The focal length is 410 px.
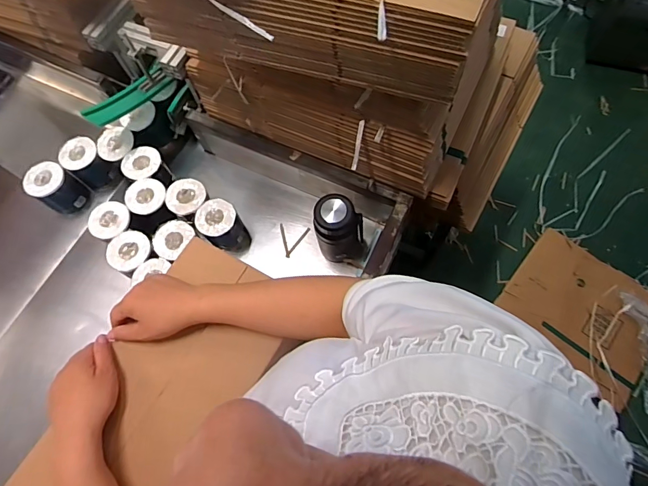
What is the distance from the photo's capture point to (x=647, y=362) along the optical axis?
194.7cm

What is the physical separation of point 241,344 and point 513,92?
0.98 m

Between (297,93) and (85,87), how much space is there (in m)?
0.80

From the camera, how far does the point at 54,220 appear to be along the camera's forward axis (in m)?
1.10

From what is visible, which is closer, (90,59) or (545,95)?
(90,59)

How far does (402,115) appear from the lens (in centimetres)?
75.7

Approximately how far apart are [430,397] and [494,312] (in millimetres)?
86

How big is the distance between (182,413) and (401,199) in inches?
23.44

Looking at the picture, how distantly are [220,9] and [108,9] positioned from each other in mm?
475

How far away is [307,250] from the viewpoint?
1.05 metres

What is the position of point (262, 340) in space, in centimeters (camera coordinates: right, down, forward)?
(-8.1, 12.9, 55.9)

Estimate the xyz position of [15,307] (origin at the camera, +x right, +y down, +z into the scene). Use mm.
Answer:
(-745, 154, 1040)

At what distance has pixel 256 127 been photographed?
3.252 ft

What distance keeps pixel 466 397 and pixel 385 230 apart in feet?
2.24

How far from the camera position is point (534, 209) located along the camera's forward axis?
1809 millimetres

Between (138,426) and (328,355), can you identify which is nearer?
(328,355)

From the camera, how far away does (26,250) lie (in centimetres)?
108.7

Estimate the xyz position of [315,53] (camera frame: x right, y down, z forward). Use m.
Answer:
(-0.014, -0.311, 0.670)

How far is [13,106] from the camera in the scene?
1.30 m

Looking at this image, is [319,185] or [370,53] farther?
[319,185]

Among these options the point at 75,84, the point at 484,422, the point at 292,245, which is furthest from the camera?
the point at 75,84

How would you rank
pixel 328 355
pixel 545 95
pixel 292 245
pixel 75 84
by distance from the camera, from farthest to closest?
pixel 545 95 > pixel 75 84 > pixel 292 245 > pixel 328 355

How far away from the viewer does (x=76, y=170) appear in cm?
103.9
